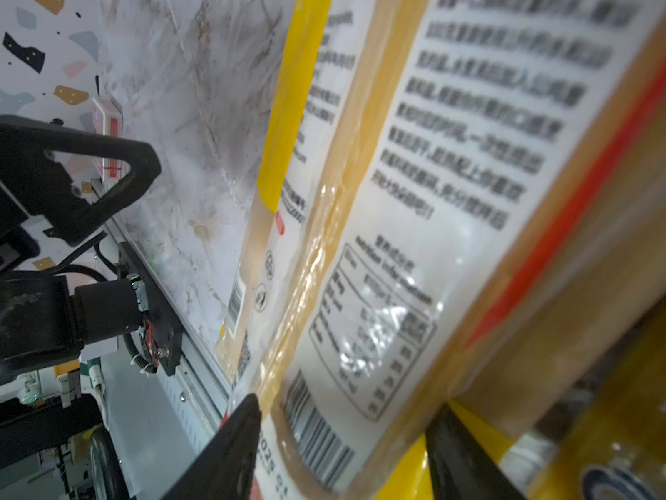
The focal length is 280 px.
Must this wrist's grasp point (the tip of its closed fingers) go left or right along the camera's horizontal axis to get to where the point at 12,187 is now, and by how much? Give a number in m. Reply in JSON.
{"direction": "left", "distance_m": 0.166}

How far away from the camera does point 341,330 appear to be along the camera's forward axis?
0.077 metres

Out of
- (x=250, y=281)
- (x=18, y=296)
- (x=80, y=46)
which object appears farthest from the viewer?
(x=80, y=46)

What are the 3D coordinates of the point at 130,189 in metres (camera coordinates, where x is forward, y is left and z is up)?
(0.154, 0.108, 0.030)

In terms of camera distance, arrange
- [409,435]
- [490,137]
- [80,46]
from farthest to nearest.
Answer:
[80,46] → [409,435] → [490,137]

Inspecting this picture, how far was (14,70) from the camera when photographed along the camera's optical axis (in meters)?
0.420

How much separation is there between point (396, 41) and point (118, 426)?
0.809 m

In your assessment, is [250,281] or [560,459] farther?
[250,281]

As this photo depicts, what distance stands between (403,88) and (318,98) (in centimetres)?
3.0

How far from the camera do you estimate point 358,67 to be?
7.0cm

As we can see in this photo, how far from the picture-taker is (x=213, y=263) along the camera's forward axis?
24.4 centimetres

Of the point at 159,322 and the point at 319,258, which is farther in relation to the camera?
the point at 159,322

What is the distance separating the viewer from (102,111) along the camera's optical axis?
1.195 ft

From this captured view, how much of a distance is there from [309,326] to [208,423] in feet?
0.846

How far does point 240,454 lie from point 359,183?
7.4cm

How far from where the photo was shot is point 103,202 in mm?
156

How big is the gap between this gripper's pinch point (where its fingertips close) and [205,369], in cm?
23.1

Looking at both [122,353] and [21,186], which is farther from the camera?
[122,353]

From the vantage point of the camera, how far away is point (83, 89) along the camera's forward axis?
47.4 centimetres

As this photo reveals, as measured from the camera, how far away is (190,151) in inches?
9.83

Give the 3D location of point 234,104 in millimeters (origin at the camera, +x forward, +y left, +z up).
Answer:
(197, 68, 95)

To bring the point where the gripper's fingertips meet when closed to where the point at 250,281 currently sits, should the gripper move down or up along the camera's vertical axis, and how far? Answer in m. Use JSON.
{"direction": "up", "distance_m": 0.036}

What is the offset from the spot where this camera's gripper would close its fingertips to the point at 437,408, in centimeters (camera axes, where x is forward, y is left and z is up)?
(-1.9, -2.6, 0.9)

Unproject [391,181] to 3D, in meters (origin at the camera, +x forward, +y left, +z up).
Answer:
(0.064, -0.014, 0.015)

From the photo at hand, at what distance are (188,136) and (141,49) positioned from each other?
0.450 ft

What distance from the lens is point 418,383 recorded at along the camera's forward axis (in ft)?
0.218

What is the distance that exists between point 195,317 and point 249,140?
17.8cm
